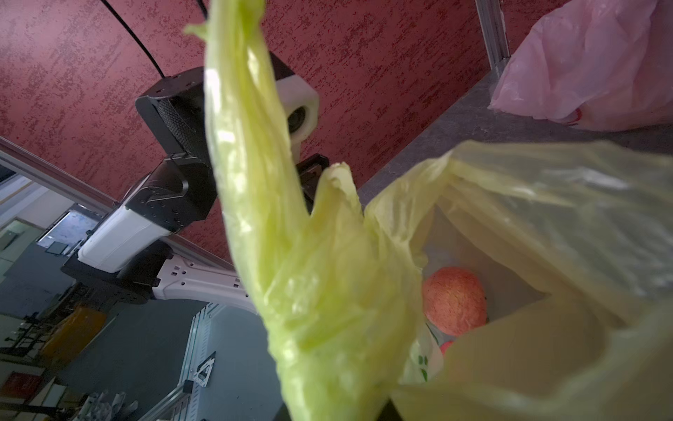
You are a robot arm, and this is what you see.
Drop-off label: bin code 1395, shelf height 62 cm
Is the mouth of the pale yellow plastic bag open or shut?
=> It is open, and you can see inside it.
Along the viewing direction, how far away is the pink bag at pixel 590,66?
=> 0.332 m
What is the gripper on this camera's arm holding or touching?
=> It appears to be holding a bunched-up part of a yellow-green plastic bag.
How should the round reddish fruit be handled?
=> Grip it gently to avoid bruising.
Along the optical axis, what's the offset from the point at 69,19 to the point at 116,103?
=> 0.079 m
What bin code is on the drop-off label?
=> Bin code 1395
